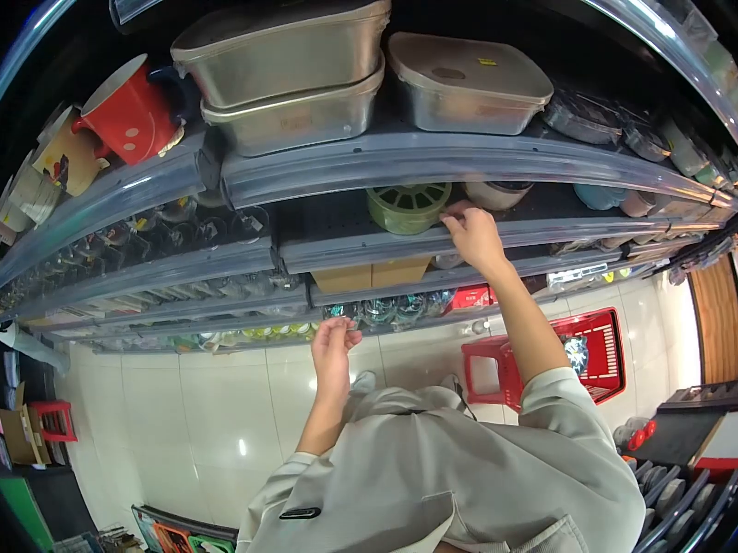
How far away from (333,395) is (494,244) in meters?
0.33

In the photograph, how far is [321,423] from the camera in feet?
1.24

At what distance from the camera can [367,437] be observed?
0.33 m

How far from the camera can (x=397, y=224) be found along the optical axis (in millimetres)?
498

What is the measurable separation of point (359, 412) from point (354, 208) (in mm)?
384

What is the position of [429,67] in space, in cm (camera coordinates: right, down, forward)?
(5.9, -21.4, 22.6)

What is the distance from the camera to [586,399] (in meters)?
0.27

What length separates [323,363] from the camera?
409 mm

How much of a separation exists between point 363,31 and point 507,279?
1.140 ft

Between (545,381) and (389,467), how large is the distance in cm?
23.7

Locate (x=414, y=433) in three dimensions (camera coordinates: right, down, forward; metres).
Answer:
(0.058, 0.204, 0.324)

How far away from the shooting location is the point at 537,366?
33.6 cm

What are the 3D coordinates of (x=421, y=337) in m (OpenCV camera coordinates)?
(0.257, 0.299, 1.367)

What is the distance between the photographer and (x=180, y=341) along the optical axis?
3.535 feet

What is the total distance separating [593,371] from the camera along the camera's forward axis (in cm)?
76.4

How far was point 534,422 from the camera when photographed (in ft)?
1.05
